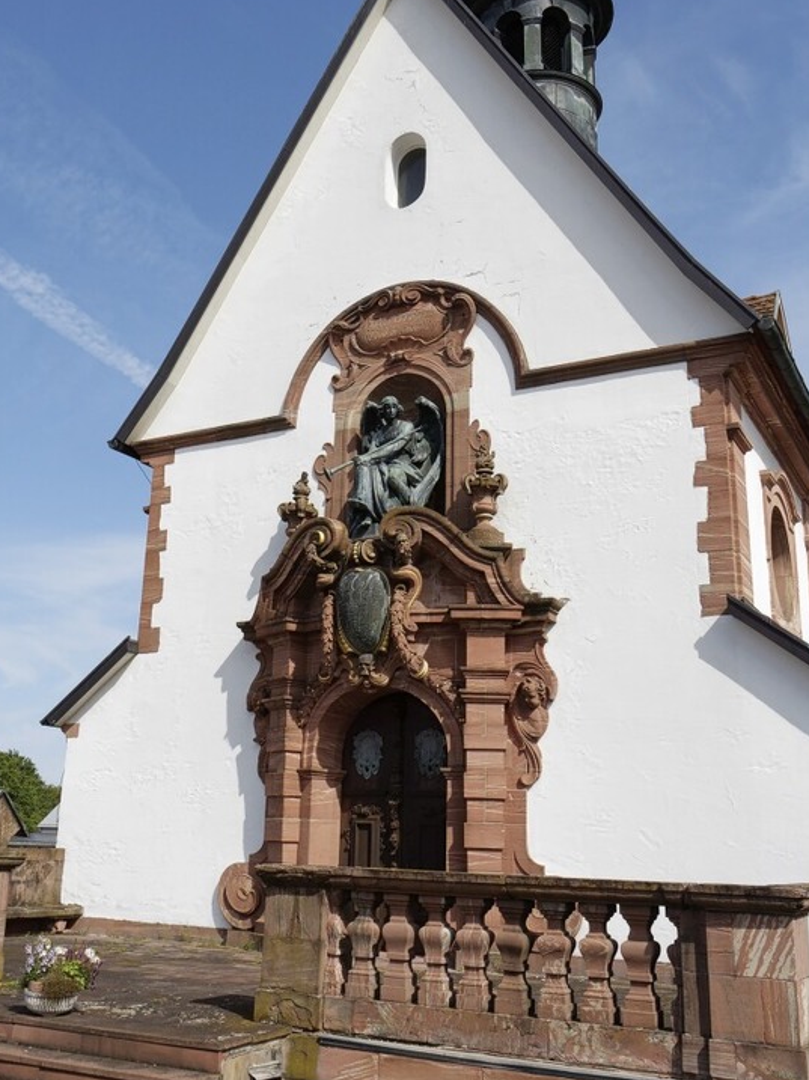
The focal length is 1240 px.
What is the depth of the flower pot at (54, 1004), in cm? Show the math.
Opposite edges: (23, 1001), (76, 1005)
Physical span ~ 36.4 cm
Span in the image = sqrt((76 - 23)**2 + (1005 - 1001)**2) = 53 px
Depth = focal length * physical span / span in the image = 1240 * 36.4 / 53 = 851.6 cm
